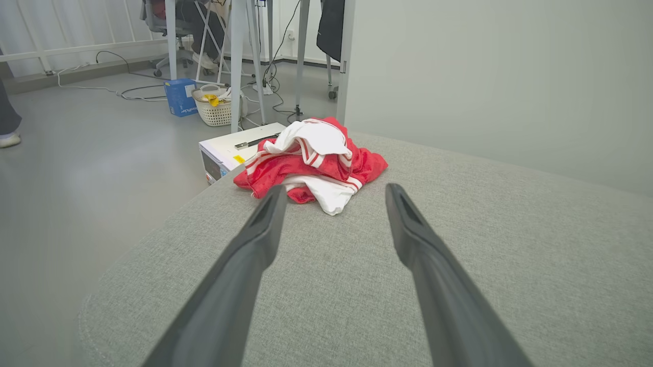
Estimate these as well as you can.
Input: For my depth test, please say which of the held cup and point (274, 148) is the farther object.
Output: no held cup visible
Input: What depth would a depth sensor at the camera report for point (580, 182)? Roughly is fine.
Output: 379 mm
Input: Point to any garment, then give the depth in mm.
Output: (311, 158), 286 mm
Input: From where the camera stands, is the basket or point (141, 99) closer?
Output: the basket
